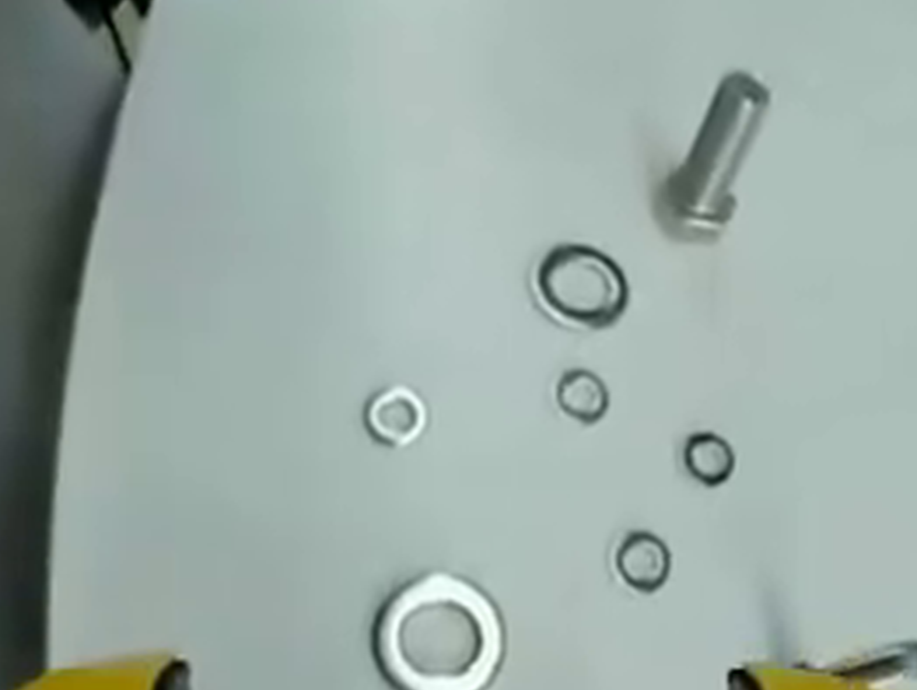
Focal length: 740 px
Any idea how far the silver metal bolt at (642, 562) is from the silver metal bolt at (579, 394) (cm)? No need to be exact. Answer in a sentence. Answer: It comes to 6 cm.
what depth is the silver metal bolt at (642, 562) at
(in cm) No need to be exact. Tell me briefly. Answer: Around 21 cm.
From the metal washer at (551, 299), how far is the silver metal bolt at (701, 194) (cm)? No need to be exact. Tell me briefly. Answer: Somewhere around 7 cm.
